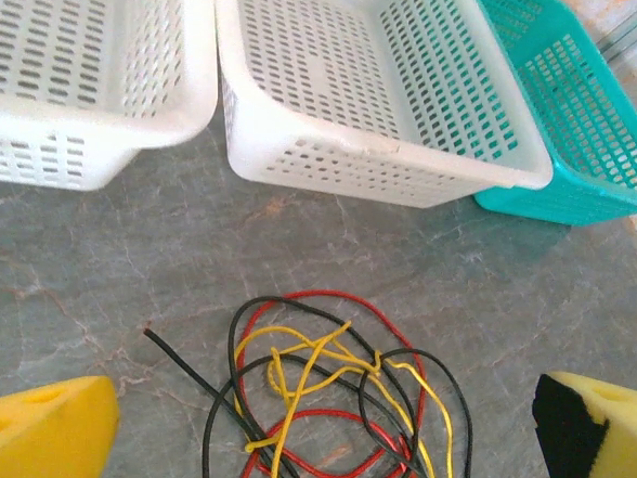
Please tell me the depth of point (607, 210) as seen from the camera.
1. 252mm
2. 821mm
3. 1481mm
4. 455mm

4. 455mm

Estimate depth: point (587, 318).
1. 706mm
2. 290mm
3. 452mm

3. 452mm

Of point (275, 319) and point (79, 254), which sits deeper in the scene?
1. point (275, 319)
2. point (79, 254)

1. point (275, 319)

Need to know the nearer one: point (313, 384) or point (309, 258).
1. point (309, 258)
2. point (313, 384)

2. point (313, 384)

please estimate depth for point (50, 371)
1. 203mm
2. 435mm

1. 203mm

